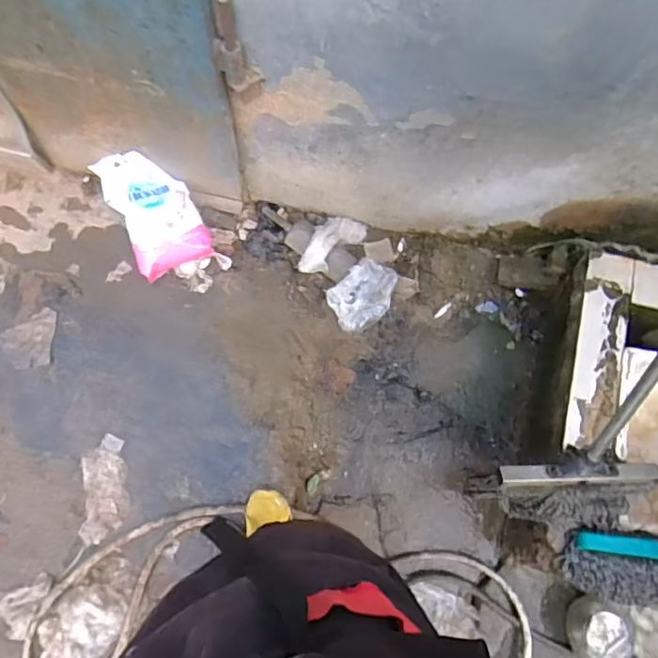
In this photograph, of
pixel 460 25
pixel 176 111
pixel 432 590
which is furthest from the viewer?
pixel 432 590

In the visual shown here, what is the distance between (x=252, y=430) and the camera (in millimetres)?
1298

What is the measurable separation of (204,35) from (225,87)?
0.416 ft

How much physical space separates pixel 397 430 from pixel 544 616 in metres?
0.535

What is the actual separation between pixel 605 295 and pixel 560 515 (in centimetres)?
44.0

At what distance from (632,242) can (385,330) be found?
57.2cm

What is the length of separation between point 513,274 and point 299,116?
0.638 meters

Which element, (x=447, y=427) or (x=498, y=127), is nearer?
(x=498, y=127)

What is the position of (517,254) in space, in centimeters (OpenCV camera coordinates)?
(45.2, -17.9, 135.8)

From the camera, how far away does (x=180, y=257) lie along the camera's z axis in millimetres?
1303

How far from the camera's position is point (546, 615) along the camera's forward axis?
1294 mm

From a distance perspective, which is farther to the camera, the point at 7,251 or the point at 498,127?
the point at 7,251

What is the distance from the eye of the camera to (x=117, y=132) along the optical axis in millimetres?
1197

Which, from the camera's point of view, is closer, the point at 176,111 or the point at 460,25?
the point at 460,25

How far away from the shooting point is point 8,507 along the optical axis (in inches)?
47.72

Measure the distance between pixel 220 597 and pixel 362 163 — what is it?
94.1 centimetres

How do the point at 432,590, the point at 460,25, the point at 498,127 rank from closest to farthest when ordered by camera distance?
1. the point at 460,25
2. the point at 498,127
3. the point at 432,590

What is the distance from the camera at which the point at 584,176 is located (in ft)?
3.495

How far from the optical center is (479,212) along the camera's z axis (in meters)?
1.275

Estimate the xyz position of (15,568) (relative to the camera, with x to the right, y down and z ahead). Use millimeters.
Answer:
(-657, 501, 1187)

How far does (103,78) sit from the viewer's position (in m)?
1.042

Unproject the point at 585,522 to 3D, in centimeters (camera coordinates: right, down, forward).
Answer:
(46.4, 35.0, 102.6)

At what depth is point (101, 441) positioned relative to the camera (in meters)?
1.257
